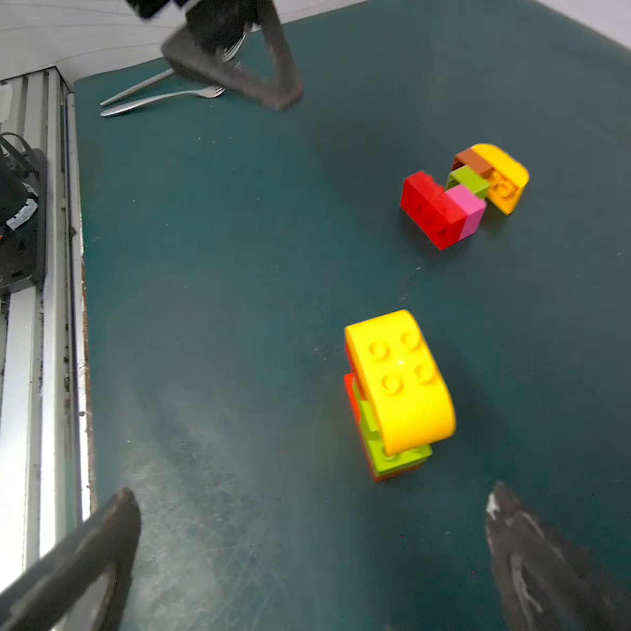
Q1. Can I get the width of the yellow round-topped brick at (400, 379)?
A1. around 3.8 centimetres

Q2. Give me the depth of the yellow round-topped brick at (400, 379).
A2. around 17.3 centimetres

